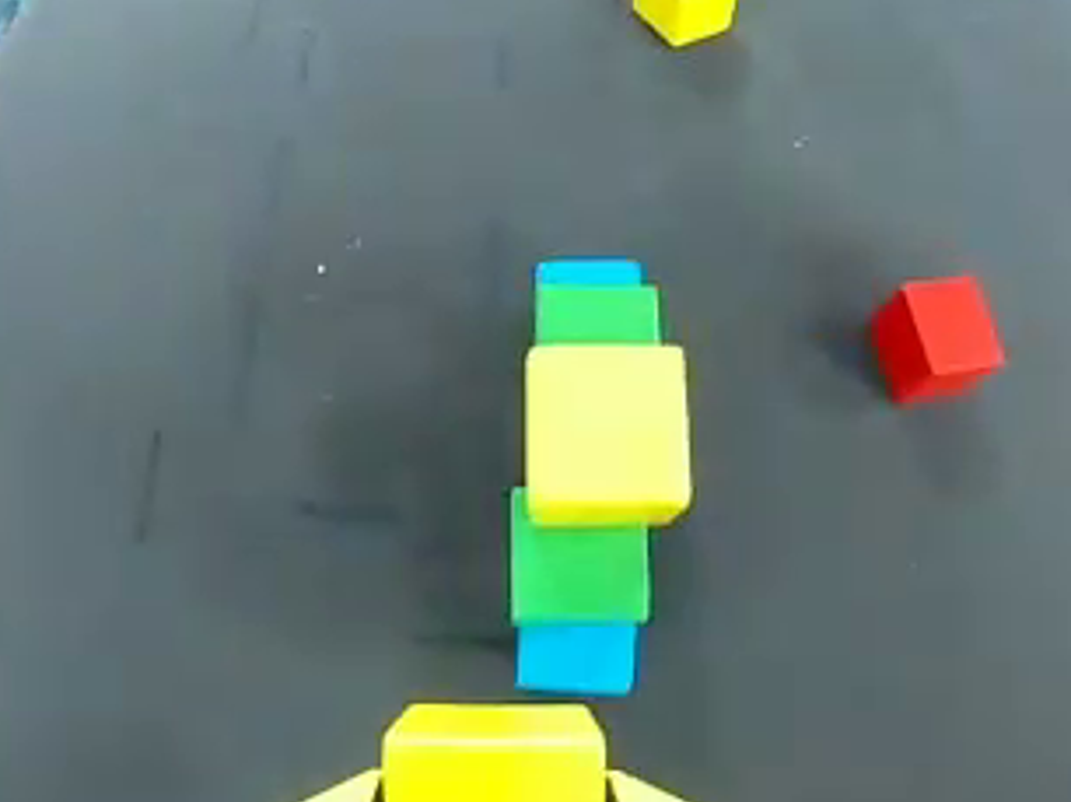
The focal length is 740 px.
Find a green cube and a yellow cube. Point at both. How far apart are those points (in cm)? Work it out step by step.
Green cube: pixel (572, 572), depth ≈ 16.1 cm
Yellow cube: pixel (610, 432), depth ≈ 13.7 cm
Offset in the image plane ≈ 2.9 cm
Depth offset = 16.1 − 13.7 = 2.4 cm
Distance = √(offset in the image plane² + depth offset²) = √(2.9² + 2.4²) = 3.8 cm
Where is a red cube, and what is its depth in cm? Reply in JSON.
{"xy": [936, 344], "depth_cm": 19.2}
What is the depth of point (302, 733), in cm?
22.2
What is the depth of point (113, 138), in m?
0.270
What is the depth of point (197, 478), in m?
0.239
